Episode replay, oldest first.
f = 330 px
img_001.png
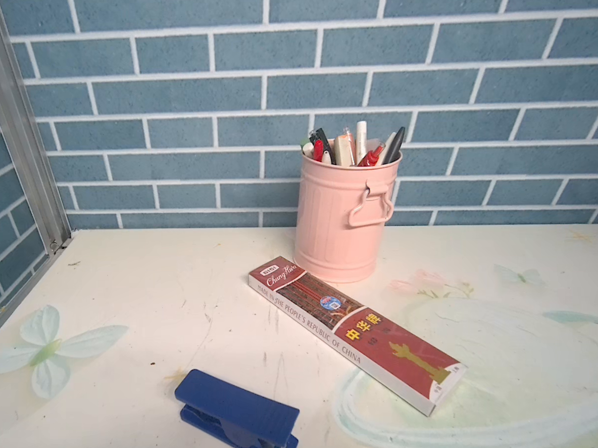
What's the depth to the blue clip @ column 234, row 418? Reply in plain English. Maybe 18.8 cm.
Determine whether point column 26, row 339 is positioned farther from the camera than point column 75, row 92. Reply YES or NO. NO
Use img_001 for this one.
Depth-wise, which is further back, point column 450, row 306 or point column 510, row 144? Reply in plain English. It's point column 510, row 144.
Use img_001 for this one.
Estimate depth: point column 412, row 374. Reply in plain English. It's 25.4 cm away.
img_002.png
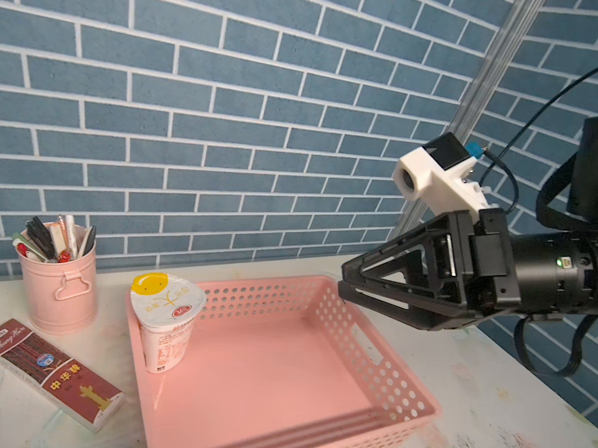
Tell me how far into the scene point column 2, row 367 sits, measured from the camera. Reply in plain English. Around 32.1 cm.
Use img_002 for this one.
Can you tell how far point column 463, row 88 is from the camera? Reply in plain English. 81.2 cm or so.
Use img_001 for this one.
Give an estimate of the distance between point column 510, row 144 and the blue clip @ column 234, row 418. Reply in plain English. It comes to 46.7 cm.
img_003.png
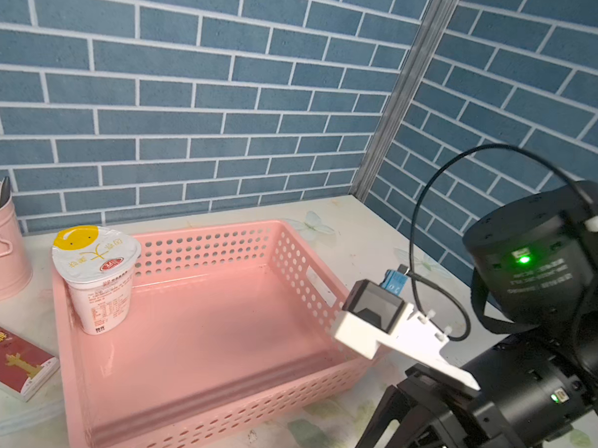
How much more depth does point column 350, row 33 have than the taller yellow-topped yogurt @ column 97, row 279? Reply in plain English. Point column 350, row 33 is 37.1 cm farther back.
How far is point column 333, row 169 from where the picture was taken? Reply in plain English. Close to 84.6 cm.
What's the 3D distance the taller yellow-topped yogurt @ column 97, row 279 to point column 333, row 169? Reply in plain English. My estimate is 63.3 cm.
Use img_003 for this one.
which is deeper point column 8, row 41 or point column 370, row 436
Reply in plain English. The farther one is point column 8, row 41.
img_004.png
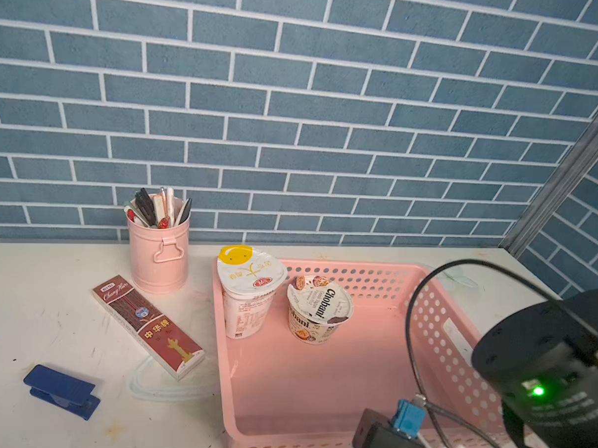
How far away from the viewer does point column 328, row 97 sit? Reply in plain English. About 58.4 cm.
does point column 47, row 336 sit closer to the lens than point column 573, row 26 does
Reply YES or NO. YES
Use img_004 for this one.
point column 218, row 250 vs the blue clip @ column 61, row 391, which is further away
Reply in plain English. The more distant is point column 218, row 250.
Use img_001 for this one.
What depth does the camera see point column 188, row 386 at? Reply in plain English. It's 20.4 cm away.
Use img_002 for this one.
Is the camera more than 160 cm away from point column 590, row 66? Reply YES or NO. NO
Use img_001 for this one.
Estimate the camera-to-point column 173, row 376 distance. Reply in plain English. Estimated at 23.9 cm.
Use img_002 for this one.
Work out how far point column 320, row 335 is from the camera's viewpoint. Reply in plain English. Maybe 55.7 cm.
